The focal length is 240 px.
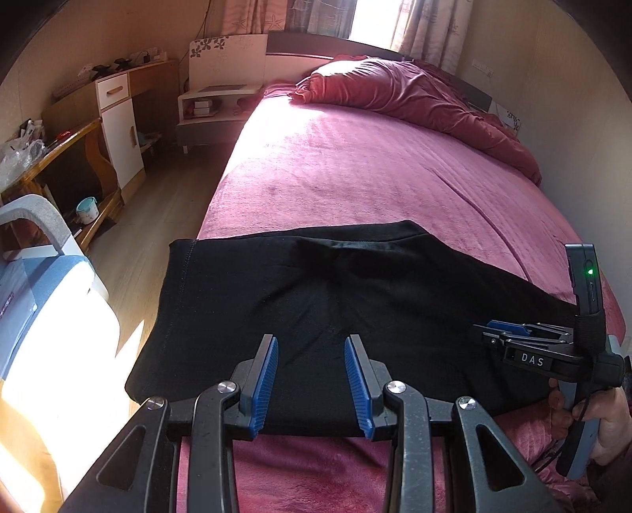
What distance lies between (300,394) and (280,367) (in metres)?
0.029

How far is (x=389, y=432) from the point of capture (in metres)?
0.063

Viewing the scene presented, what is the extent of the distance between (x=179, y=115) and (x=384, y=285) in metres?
1.650

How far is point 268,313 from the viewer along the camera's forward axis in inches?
8.77

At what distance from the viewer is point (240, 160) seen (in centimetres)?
44.4

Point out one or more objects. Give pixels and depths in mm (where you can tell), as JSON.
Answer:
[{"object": "pink cover", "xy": [356, 166], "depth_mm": 450}, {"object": "grey-blue box", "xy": [44, 276]}, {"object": "red duvet", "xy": [415, 99], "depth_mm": 817}, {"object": "white nightstand", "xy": [213, 111], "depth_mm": 1229}, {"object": "white cabinet", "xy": [115, 130]}]

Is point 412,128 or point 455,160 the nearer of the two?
point 455,160

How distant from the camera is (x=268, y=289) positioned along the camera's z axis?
236 mm

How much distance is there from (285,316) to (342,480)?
16.2 centimetres

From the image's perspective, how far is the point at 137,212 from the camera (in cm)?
96.2

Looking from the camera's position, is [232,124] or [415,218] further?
[232,124]

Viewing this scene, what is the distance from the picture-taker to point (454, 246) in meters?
0.338

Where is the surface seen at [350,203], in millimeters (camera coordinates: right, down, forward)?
(63, -112, 364)

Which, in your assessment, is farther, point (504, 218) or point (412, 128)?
point (412, 128)

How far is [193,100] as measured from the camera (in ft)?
3.709

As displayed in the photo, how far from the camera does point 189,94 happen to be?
1.083 meters

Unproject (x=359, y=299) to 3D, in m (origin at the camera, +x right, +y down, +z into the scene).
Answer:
(0.051, 0.025, 0.246)

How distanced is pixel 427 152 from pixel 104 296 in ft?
3.575
